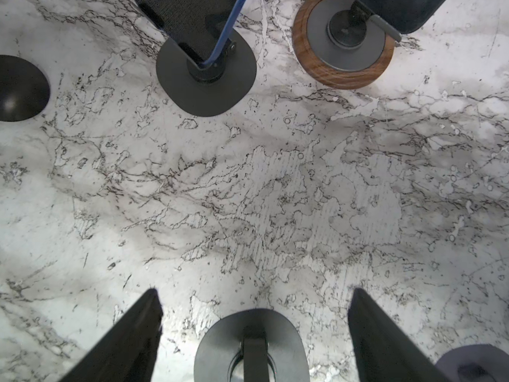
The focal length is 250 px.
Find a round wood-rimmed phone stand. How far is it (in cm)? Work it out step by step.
Position in the image: (362, 62)
Edges: (300, 8), (374, 79)
Size in the image = √((374 − 300)² + (79 − 8)²) = 103 px
Physical size ≈ 9.4 cm
Distance = focal length × physical size / size in the image = 250 × 9.4 / 103 = 22.8 cm
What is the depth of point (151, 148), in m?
0.213
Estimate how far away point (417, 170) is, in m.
0.222
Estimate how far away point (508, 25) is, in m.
0.255
